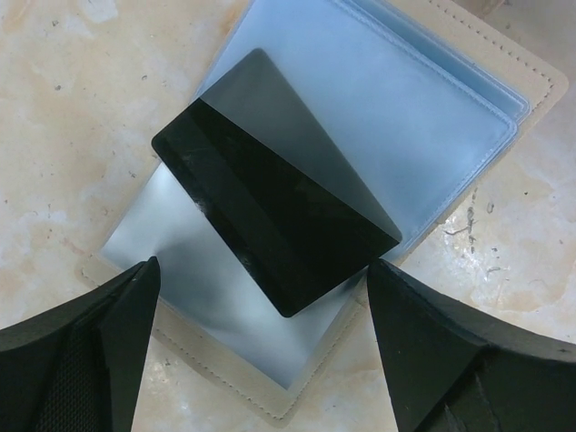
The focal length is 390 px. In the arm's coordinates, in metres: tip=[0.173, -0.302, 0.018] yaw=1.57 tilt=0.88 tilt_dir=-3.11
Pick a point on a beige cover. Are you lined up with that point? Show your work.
Beige cover: pixel (508, 61)
Where the gripper would land, going straight down: (261, 269)
Gap right in the picture ≈ 0.094 m
Gap up in the picture ≈ 0.079 m
Picture right, in the arm's axes = (cos(yaw), sin(yaw)) = (cos(1.57), sin(1.57)) = (0.001, 1.000)
Picture up, in the arm's axes = (-sin(yaw), cos(yaw)) = (-1.000, 0.001)
Move = gap right × picture right + gap up × picture up = 0.094 × (0.001, 1.000) + 0.079 × (-1.000, 0.001) = (-0.079, 0.094) m
Goal = tip + move = (0.173, -0.302) + (-0.079, 0.094) = (0.094, -0.208) m
Distance to move = √((-0.079)² + 0.094²) = 0.123 m
Lined up (within 0.02 m)? 0.123 ≥ 0.02, so no
